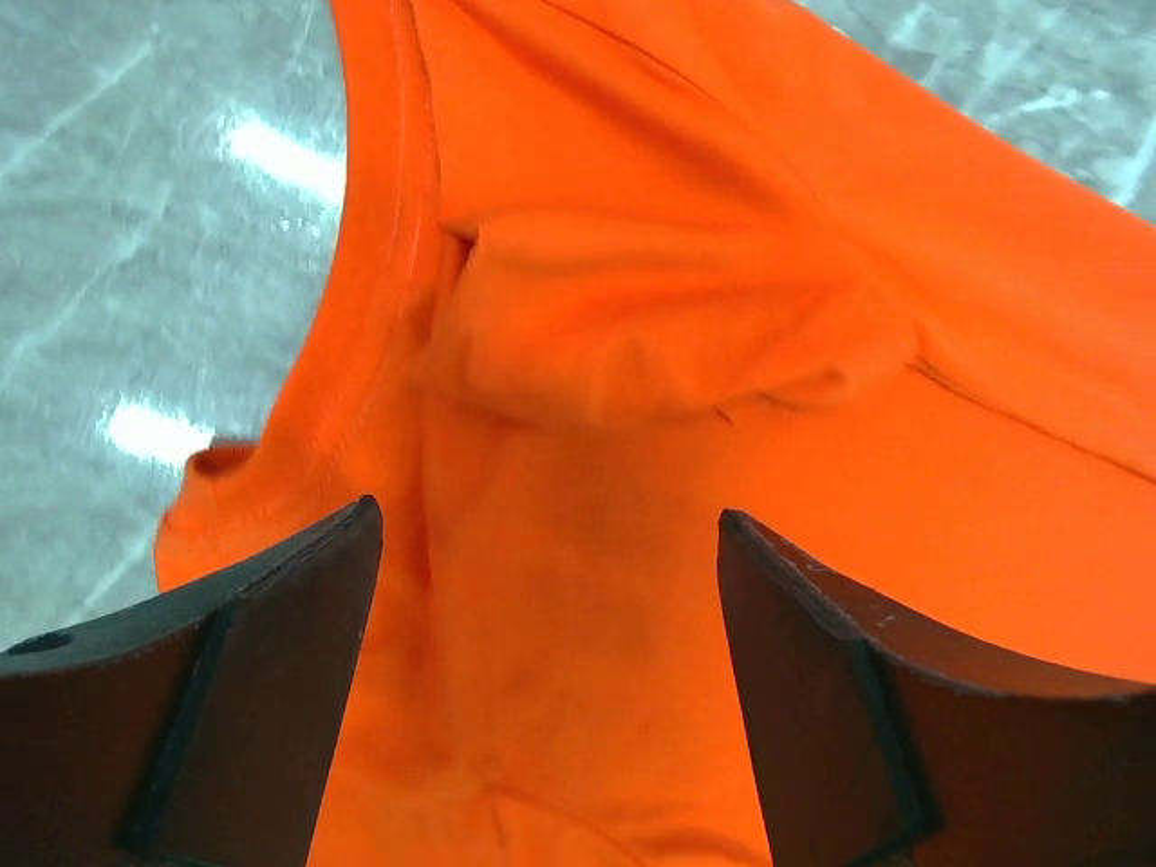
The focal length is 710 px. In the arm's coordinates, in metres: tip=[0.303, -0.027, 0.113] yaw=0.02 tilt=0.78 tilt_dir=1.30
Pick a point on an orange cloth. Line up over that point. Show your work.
Orange cloth: pixel (676, 266)
Spot straight below the gripper: (485, 451)
Gap right in the image ≈ 0.064 m
Gap up in the image ≈ 0.062 m
Image right, in the arm's axes = (cos(yaw), sin(yaw)) = (cos(0.02), sin(0.02)) = (1.000, 0.020)
Image up, in the arm's axes = (-sin(yaw), cos(yaw)) = (-0.020, 1.000)
Move = gap right · image right + gap up · image up = 0.064 · (1.000, 0.020) + 0.062 · (-0.020, 1.000) = (0.063, 0.063) m
Goal = tip + move = (0.303, -0.027) + (0.063, 0.063) = (0.366, 0.036) m
Length of the move = √(0.063² + 0.063²) = 0.089 m
Lined up before moving (within 0.02 m)? 0.089 ≥ 0.02, so no
